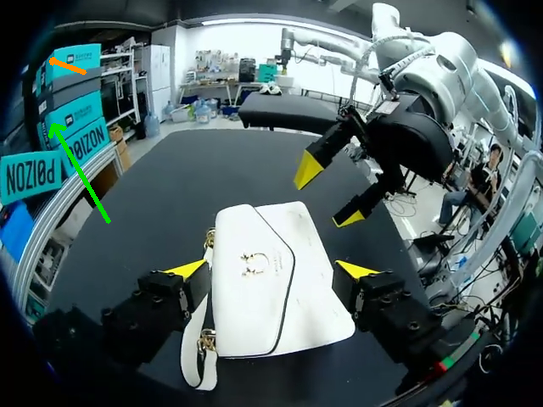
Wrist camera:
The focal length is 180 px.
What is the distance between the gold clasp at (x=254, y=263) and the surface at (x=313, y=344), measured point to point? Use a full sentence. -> The distance from the gold clasp at (x=254, y=263) to the surface at (x=313, y=344) is 4.1 inches.
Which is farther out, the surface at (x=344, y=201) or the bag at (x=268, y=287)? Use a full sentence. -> When the surface at (x=344, y=201) and the bag at (x=268, y=287) are compared by camera distance, the farther is the surface at (x=344, y=201).
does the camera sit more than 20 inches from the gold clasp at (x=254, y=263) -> No.
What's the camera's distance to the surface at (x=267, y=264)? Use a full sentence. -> Relative to the camera, the surface at (x=267, y=264) sits at a depth of 7.1 inches.
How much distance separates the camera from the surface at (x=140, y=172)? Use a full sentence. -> The picture puts the surface at (x=140, y=172) at a depth of 15.5 inches.
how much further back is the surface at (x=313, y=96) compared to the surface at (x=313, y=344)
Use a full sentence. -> Seen from the camera, the surface at (x=313, y=96) lies further off than the surface at (x=313, y=344) by about 165.2 inches.
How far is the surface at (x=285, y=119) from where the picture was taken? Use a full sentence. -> The depth of the surface at (x=285, y=119) is 39.5 inches.
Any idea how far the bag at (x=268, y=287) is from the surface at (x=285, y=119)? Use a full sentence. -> The 3D distance between the bag at (x=268, y=287) and the surface at (x=285, y=119) comes to 40.4 inches.
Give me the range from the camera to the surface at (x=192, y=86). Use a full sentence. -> Measured from the camera, the surface at (x=192, y=86) is 154.1 inches away.
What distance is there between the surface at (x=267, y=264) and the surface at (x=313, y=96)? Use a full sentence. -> The distance separating the surface at (x=267, y=264) and the surface at (x=313, y=96) is roughly 207.3 inches.
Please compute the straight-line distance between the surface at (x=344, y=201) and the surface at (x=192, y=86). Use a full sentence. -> Between the surface at (x=344, y=201) and the surface at (x=192, y=86), the distance is 210.4 inches.
